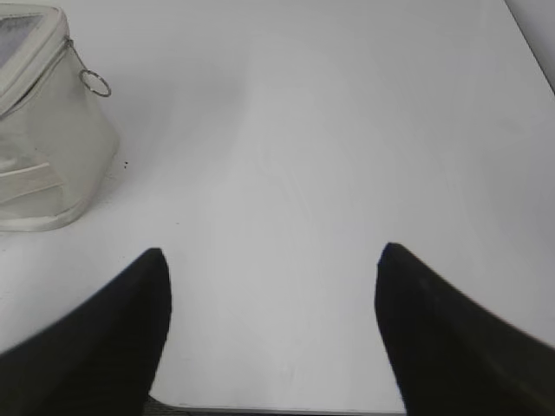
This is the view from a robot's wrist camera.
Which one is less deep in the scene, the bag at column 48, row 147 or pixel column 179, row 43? The closer one is the bag at column 48, row 147.
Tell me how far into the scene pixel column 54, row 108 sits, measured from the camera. Depth: 33.4 centimeters.
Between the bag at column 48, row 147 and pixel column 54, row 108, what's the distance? Looks like 3.1 centimeters.
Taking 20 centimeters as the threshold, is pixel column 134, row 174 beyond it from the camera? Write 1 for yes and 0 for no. 1
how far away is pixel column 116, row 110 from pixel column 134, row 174 ~9.9 centimeters
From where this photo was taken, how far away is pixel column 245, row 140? 45.2 centimeters.
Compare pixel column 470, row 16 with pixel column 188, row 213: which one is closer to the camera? pixel column 188, row 213
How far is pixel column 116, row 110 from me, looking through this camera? It's roughly 48.2 centimeters from the lens.
